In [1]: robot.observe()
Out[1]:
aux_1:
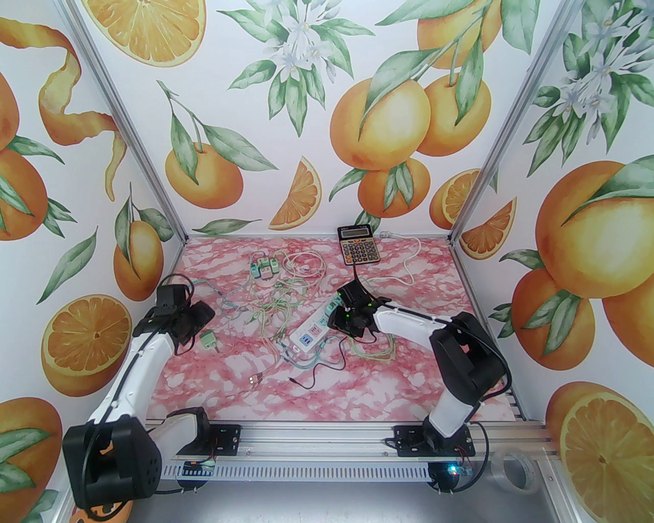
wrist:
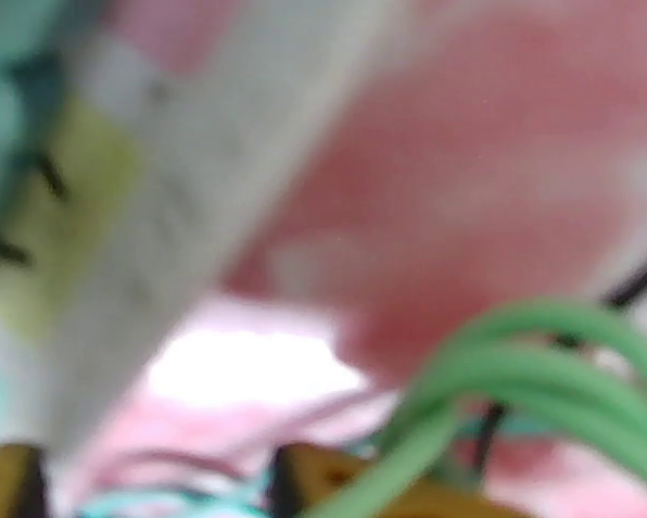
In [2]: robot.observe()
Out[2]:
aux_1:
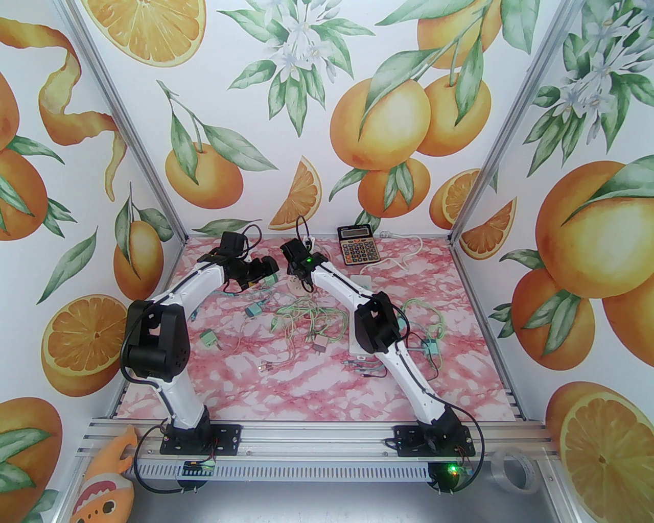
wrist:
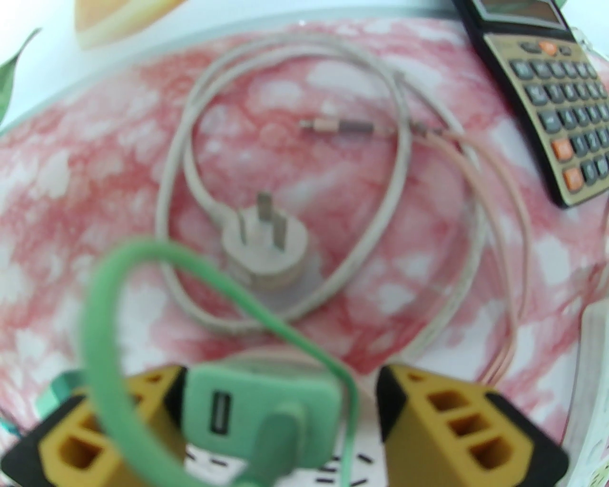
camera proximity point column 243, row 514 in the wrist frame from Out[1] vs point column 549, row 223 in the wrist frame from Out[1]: point column 549, row 223 in the wrist frame from Out[1]
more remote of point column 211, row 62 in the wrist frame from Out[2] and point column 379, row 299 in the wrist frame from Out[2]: point column 211, row 62 in the wrist frame from Out[2]
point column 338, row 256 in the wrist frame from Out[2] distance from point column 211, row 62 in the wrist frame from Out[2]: 15.2 centimetres
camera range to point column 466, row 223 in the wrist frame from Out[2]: 14.2 centimetres
